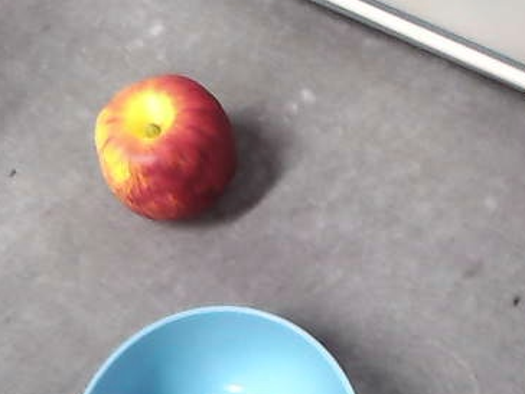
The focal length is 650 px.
(1) If only the right half of the picture were blacked out, would the apple be mostly blacked out too?
Solution: No.
(2) Suppose a robot drags the apple a little to the left. Relative to the image, is that away from the centre or toward the centre?
Solution: Away from the centre.
